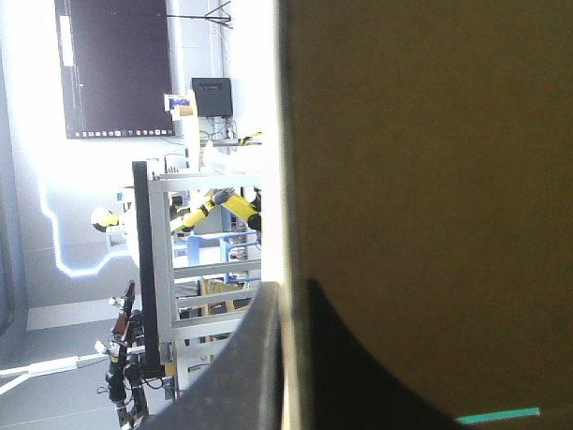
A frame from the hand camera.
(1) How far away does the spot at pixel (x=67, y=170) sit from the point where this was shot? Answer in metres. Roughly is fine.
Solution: 6.0 m
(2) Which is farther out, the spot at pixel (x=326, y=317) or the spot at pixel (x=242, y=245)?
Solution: The spot at pixel (x=242, y=245)
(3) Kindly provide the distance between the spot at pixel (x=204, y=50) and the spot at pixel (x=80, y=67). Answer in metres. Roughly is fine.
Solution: 1.6 m
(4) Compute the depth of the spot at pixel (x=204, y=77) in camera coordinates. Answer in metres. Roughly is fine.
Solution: 6.3 m
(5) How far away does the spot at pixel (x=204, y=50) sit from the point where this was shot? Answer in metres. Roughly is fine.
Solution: 6.3 m
